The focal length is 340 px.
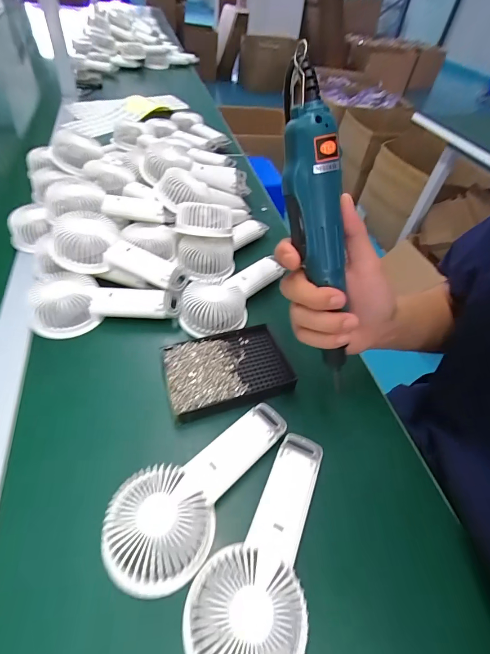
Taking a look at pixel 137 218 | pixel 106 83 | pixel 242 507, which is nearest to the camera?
pixel 242 507

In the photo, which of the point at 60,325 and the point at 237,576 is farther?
the point at 60,325

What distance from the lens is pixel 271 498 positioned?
0.943 feet

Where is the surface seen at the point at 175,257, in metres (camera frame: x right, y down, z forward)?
(-0.106, -0.105, 0.509)

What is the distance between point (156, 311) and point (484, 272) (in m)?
0.348

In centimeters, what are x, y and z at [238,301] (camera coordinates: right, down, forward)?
(-0.8, -3.3, 43.2)

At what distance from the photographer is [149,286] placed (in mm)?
450

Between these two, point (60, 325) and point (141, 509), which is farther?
point (60, 325)

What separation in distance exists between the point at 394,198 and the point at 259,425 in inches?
72.61

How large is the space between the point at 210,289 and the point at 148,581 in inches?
11.87

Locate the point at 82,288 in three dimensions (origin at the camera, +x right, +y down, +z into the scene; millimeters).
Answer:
(-200, -47, 413)

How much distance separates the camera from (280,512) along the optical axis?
0.912ft

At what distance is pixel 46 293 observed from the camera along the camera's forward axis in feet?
1.303

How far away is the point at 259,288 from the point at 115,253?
0.194 metres

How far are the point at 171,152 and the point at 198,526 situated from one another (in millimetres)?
549

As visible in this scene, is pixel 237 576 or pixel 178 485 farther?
pixel 178 485

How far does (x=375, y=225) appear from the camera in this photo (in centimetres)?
182.3

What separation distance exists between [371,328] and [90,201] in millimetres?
412

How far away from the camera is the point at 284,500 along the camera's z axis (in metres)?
0.285

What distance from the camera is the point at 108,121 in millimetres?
841

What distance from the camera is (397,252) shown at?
54.39 inches

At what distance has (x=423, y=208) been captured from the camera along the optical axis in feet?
4.196

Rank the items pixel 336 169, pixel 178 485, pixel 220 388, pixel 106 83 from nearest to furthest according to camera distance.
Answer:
pixel 336 169 → pixel 178 485 → pixel 220 388 → pixel 106 83
